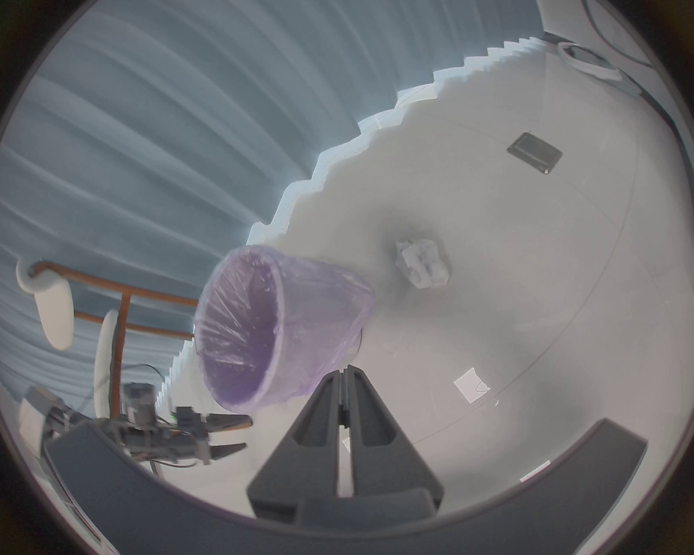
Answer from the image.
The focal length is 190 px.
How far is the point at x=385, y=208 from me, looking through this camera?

The camera is 0.449 m from the point at x=385, y=208.

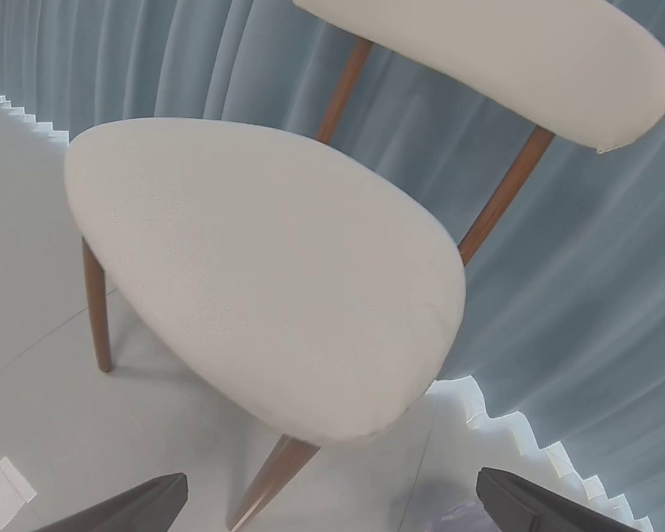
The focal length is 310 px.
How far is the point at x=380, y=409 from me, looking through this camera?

The camera is 0.153 m from the point at x=380, y=409.

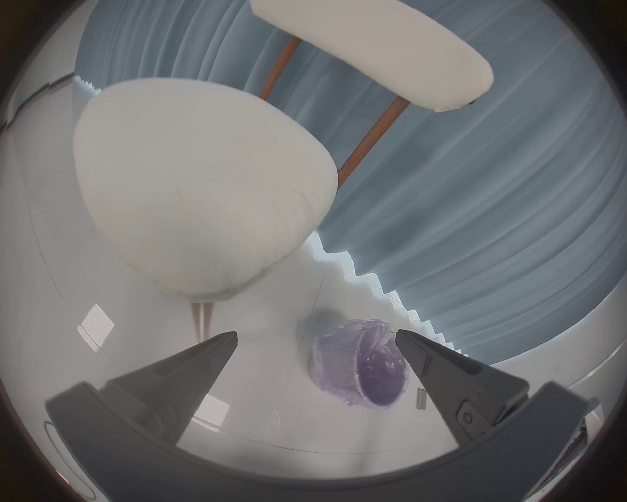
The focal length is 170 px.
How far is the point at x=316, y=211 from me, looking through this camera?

The camera is 0.180 m from the point at x=316, y=211.

